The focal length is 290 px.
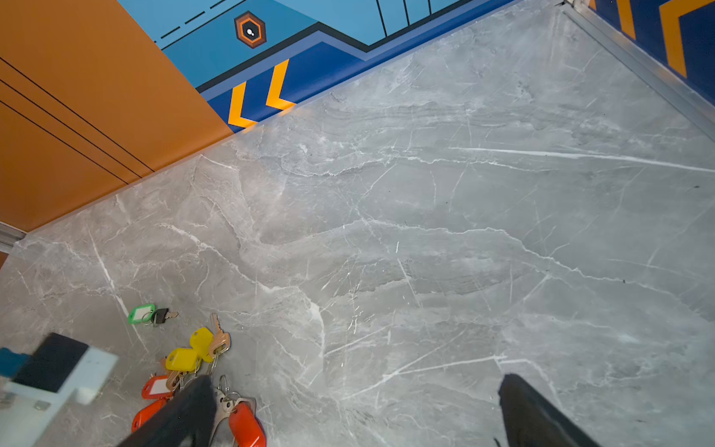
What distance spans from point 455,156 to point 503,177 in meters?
0.057

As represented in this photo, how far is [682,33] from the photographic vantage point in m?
0.311

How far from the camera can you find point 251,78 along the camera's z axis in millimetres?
486

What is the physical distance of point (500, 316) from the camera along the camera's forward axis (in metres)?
0.238

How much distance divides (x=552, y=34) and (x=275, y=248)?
42.7 cm

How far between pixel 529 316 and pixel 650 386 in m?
0.075

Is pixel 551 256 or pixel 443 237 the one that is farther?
pixel 443 237

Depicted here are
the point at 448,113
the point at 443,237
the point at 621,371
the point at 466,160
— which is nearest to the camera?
the point at 621,371

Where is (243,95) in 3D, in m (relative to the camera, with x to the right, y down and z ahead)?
(-0.201, -0.210, 0.507)

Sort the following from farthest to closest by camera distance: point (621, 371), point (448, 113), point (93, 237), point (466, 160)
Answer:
point (93, 237), point (448, 113), point (466, 160), point (621, 371)

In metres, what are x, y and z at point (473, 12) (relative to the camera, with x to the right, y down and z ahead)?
(0.182, -0.310, 0.453)

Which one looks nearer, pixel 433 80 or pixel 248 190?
pixel 433 80

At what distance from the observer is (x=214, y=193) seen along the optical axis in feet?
1.507

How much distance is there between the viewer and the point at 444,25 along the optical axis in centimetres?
46.2

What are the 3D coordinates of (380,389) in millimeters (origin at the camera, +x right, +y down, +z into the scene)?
(19, 131, 244)

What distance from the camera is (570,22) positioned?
360 mm

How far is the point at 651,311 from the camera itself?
8.09 inches

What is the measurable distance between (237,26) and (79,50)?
0.758ft

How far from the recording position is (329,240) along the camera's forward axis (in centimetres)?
33.5

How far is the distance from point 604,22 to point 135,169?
0.835 m

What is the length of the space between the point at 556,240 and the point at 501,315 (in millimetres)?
79

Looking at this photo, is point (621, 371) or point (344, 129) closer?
point (621, 371)

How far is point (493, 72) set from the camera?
1.203 feet
